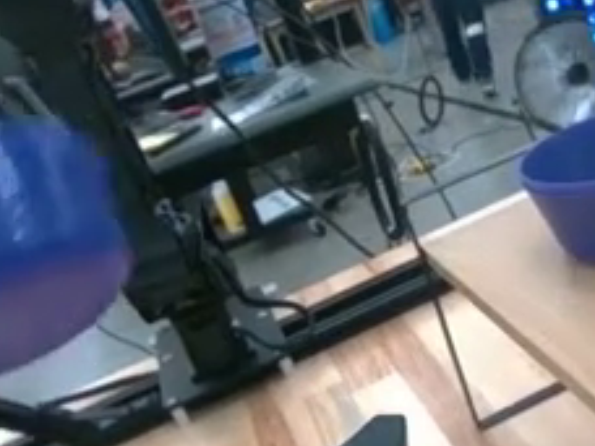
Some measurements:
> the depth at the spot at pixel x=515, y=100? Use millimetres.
Around 3656 mm.
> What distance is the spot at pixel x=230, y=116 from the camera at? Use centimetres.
141.6 cm from the camera.
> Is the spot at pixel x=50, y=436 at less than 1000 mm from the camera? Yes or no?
Yes
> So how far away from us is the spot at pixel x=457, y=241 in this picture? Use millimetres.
It's roughly 522 mm from the lens.
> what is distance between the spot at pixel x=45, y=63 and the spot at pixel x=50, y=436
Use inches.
Around 13.1 in.
